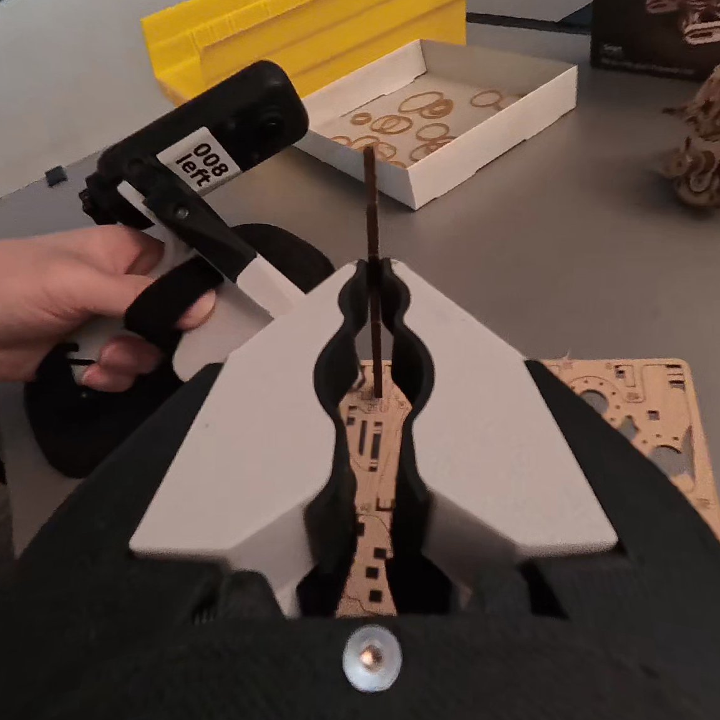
Query: Are the camera and the point at (231,477) more than 5 cm apart? Return a boolean.
Result: true
Query: Tell me the distance from the camera to the point at (25,512). Use cm.
Result: 26.3 cm
Query: Is the point at (223,515) in excess of 10 cm from the lens? Return a boolean.
Result: false
